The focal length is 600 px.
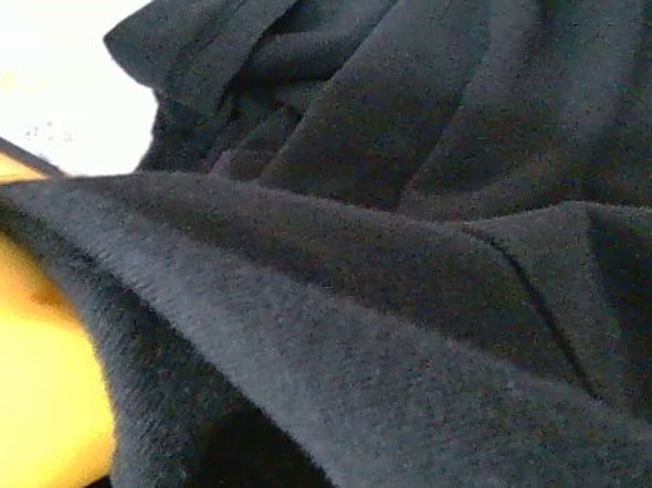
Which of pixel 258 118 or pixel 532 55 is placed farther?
pixel 258 118

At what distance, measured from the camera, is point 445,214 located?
17.8cm

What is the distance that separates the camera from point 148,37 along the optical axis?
23.4 cm

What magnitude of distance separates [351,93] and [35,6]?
368 mm

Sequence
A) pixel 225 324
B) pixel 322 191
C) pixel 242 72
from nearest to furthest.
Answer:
pixel 225 324 < pixel 322 191 < pixel 242 72

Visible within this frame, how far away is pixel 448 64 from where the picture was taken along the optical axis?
0.200 metres

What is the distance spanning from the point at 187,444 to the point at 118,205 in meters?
0.026

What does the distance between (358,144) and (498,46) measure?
5.9 centimetres

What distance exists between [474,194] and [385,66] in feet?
0.171

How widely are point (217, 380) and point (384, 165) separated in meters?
0.136

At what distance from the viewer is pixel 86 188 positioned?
6.1cm

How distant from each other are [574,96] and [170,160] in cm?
18.4

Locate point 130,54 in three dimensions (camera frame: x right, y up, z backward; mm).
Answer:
(-78, 76, -235)

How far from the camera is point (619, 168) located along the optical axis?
0.593ft

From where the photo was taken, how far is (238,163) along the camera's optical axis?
0.658 feet

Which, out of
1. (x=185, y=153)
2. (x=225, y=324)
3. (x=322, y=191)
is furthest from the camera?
(x=185, y=153)

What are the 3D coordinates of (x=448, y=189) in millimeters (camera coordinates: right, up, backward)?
(37, 16, -184)

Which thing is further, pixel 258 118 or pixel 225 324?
pixel 258 118

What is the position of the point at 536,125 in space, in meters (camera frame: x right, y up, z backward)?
(0.064, 0.036, -0.187)

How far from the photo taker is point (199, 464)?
0.063 metres

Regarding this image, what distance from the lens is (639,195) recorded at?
0.577 ft

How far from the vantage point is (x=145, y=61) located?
0.234 meters
